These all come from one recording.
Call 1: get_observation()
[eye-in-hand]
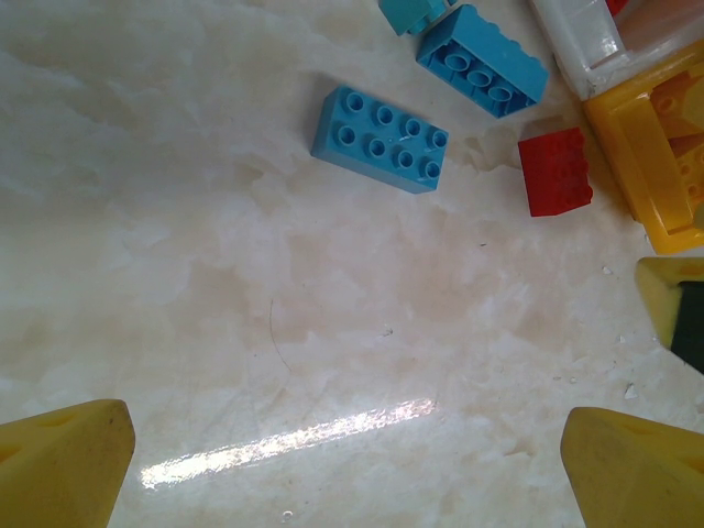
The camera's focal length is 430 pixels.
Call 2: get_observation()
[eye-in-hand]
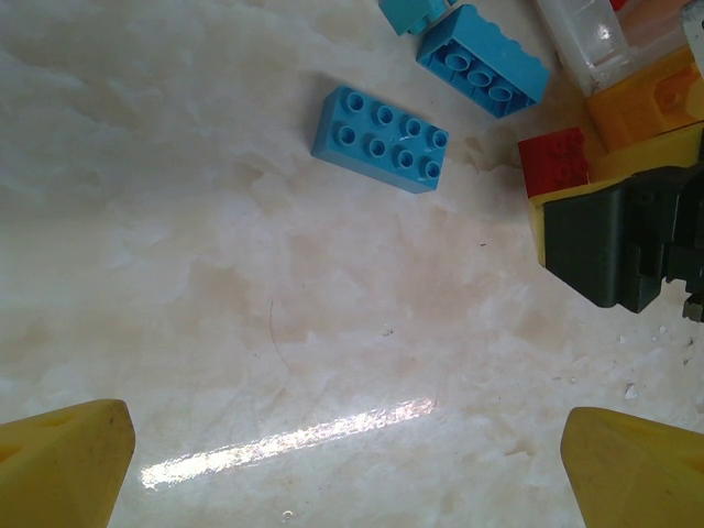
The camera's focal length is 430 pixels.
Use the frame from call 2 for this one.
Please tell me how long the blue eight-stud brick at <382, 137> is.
Maybe 2.6 inches.
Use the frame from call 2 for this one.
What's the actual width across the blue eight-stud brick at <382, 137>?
About 1.4 inches across.
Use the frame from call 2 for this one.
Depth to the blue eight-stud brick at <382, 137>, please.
Looks like 8.2 inches.
